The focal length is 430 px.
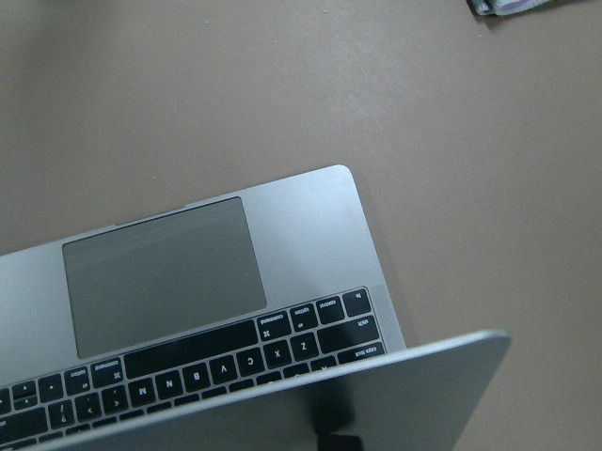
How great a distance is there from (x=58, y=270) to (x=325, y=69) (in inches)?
10.13

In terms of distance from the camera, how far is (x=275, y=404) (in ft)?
0.388

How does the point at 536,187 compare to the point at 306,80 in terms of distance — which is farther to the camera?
the point at 306,80

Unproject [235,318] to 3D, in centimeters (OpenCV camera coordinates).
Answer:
(-4.7, 6.7, 30.5)

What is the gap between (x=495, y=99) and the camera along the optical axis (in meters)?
0.342

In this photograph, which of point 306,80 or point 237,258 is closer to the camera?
point 237,258

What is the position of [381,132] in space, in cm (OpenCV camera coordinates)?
(6.2, -7.2, 34.1)

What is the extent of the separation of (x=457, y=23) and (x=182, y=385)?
1.158 ft

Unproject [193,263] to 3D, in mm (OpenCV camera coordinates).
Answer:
(-79, 29, 315)

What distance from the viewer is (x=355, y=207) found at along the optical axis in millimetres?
320

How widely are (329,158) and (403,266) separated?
9.9cm

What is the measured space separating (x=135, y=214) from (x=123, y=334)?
90mm

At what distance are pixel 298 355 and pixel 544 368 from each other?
0.551 ft

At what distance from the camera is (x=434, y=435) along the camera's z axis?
18.1 centimetres

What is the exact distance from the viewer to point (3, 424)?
296mm

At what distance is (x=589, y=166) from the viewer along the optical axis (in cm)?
32.7

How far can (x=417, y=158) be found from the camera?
0.334m

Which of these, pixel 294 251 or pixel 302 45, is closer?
pixel 294 251

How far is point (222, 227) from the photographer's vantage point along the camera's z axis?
1.050ft

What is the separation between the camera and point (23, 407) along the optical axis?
29.8 cm

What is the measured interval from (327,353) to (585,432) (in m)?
0.178
